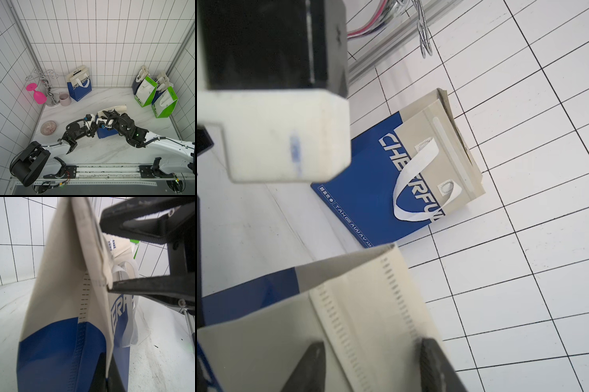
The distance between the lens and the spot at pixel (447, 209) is 52.5 cm.
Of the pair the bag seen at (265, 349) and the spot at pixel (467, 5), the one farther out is the spot at pixel (467, 5).
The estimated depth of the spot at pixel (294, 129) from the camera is 6.1 cm.
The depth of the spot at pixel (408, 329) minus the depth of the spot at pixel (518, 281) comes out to -43.8 cm.
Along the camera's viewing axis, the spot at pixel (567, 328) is 49.3 cm out.
